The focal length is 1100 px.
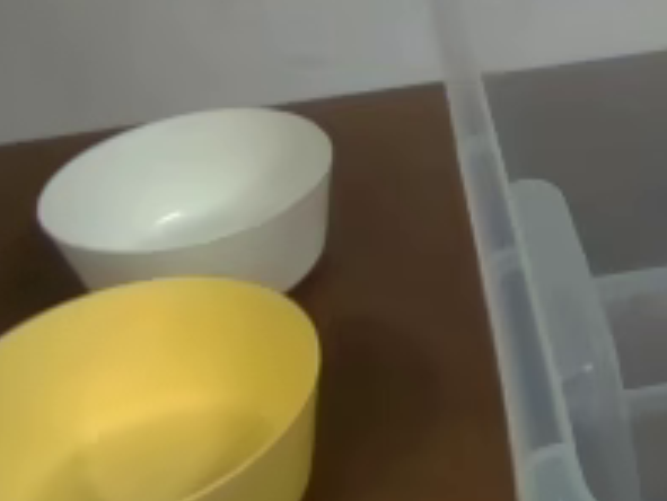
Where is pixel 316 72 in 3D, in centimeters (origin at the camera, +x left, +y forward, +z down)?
(0.7, 63.9, -10.2)

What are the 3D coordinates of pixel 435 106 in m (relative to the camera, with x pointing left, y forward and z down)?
(-0.057, 0.597, -0.078)

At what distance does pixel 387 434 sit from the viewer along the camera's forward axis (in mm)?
379

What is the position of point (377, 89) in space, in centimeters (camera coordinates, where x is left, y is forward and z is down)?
(-2.7, 64.2, -9.4)

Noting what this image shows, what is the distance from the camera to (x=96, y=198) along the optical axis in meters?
0.500

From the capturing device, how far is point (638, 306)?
408 millimetres

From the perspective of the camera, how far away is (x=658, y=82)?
377mm

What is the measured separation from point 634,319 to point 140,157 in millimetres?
236

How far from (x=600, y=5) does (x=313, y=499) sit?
0.618 feet

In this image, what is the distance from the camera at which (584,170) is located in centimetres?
39.6

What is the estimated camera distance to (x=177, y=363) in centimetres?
40.0

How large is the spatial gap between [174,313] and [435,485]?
0.108 metres

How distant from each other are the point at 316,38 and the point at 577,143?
269 millimetres

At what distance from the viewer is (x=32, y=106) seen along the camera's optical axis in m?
0.654

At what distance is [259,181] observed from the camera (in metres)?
0.513

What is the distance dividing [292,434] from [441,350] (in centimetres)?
10.0

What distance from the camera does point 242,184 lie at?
51.7cm
